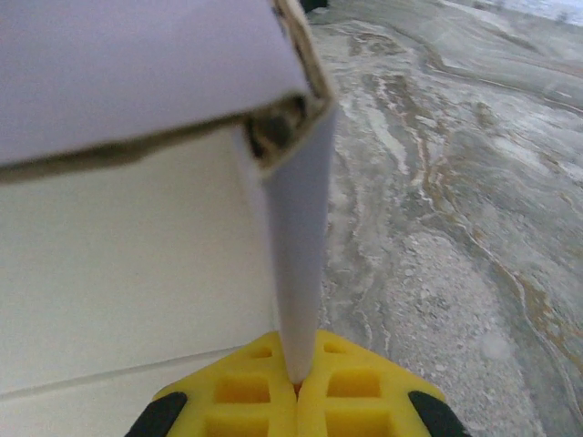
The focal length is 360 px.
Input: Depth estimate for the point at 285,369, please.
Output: 7.2 centimetres
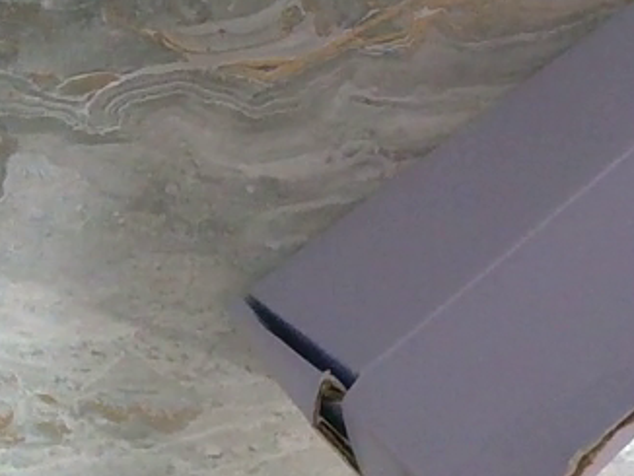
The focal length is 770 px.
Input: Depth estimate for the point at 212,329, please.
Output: 25.3 centimetres
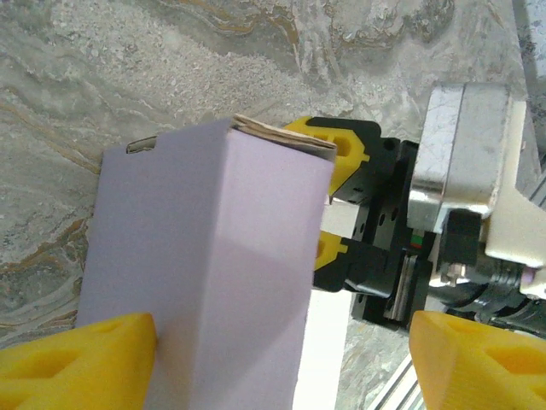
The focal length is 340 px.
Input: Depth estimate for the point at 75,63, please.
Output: 18.5 centimetres
